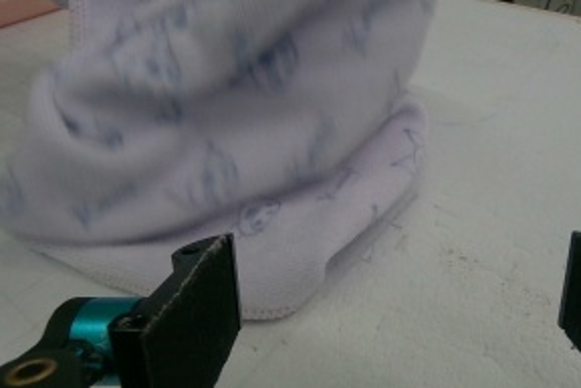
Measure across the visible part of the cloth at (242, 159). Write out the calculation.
Physical span ≈ 17.4 cm
Edge pixels: (15, 159), (420, 159)
Apparent span = 420 − 15 = 405 px
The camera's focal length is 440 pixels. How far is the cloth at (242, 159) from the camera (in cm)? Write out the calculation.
Depth = focal length × physical span ÷ apparent span = 440 × 17.4 ÷ 405 = 18.9 cm
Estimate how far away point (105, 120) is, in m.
0.170
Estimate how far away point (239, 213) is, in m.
0.187
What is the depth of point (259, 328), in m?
0.157
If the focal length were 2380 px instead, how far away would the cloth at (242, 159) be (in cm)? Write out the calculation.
Depth = focal length × physical span ÷ apparent span = 2380 × 17.4 ÷ 405 = 102.3 cm
